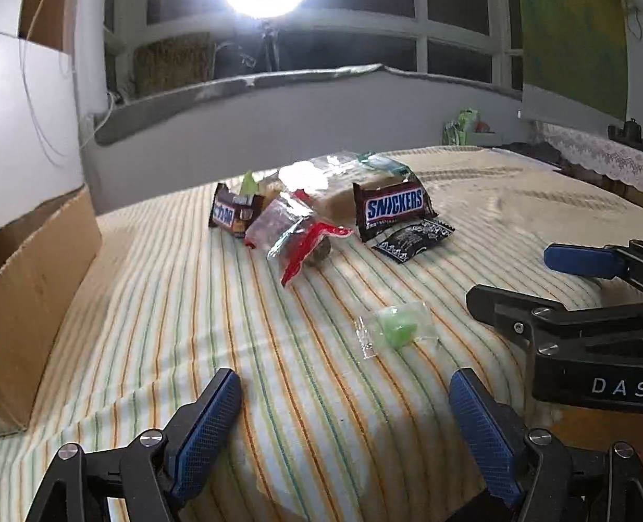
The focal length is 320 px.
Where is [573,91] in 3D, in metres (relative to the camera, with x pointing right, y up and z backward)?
(1.184, 0.862, -1.023)

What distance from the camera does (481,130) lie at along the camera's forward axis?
3.087 feet

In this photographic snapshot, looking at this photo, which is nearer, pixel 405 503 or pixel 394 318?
pixel 405 503

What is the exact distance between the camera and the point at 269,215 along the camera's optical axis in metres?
0.190

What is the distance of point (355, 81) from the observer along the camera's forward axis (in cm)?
80.9

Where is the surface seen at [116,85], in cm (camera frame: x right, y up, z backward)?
(-91.9, 79.8, -105.1)

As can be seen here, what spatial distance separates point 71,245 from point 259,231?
156 millimetres

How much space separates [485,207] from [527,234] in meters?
0.057

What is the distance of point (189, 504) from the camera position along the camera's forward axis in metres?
0.072

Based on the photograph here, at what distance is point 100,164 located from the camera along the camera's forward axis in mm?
660

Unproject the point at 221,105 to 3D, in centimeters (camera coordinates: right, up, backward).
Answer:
(-25.8, 39.9, -72.2)

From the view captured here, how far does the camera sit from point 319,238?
169mm

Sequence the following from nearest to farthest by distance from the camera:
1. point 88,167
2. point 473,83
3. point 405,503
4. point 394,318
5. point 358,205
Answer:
point 405,503
point 394,318
point 358,205
point 88,167
point 473,83

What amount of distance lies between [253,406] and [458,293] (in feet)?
0.374

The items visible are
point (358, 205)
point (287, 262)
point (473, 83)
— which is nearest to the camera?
point (287, 262)

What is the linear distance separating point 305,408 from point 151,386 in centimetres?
6.7

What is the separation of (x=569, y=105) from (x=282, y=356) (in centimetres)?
169.1

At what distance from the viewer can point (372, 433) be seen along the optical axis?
0.309 feet

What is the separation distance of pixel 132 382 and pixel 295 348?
0.249 feet

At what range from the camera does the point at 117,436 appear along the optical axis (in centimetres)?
9.1

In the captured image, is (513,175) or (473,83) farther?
(473,83)

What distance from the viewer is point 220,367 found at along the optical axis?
0.124m

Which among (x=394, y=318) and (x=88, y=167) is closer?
(x=394, y=318)
